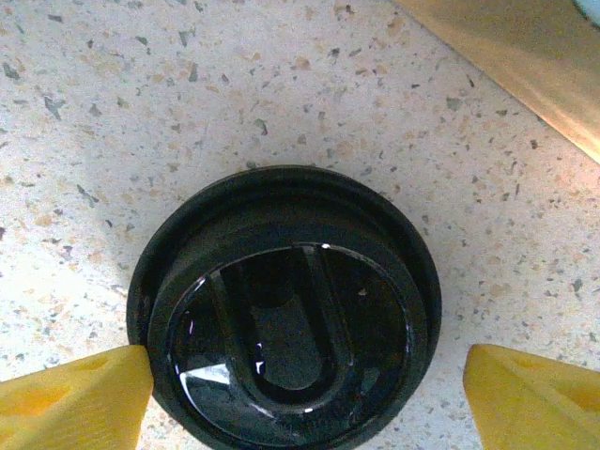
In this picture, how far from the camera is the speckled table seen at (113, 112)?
Somewhere near 9.5 centimetres.
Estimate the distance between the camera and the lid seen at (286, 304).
9.0 centimetres or so.
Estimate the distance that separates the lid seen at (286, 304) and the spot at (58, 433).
I'd say 5.0 centimetres.
